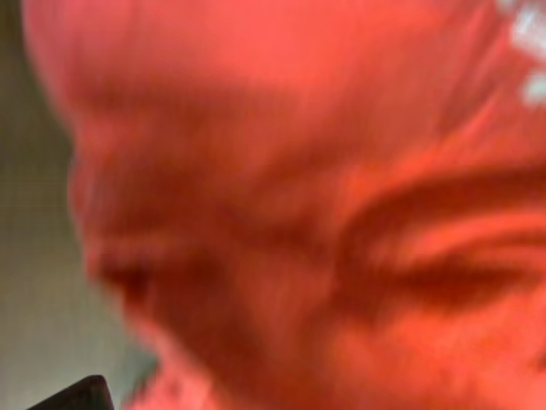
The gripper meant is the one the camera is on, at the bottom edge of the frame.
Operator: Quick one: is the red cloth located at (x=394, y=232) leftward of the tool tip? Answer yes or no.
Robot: no
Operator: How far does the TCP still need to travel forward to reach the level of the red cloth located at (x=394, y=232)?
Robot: about 77 mm
